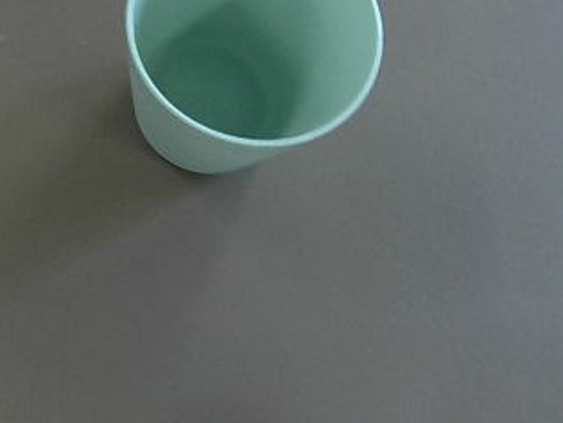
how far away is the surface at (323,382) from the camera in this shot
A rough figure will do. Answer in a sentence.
From the lens, the surface at (323,382) is about 12 inches away.
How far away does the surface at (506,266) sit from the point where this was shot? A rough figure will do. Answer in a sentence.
From where the picture was taken, the surface at (506,266) is about 13 inches away.
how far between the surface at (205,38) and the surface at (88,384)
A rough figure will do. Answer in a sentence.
A straight line from the surface at (205,38) to the surface at (88,384) would be 5 inches long.
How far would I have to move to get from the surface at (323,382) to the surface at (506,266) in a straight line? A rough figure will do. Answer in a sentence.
The surface at (506,266) lies at a distance from the surface at (323,382) of about 4 inches.
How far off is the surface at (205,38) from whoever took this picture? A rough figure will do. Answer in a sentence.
Judging by eye, the surface at (205,38) is 12 inches from the camera.
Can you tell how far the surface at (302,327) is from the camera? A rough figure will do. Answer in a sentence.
The surface at (302,327) is at a depth of 12 inches.
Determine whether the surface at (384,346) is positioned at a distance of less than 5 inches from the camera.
Nope.
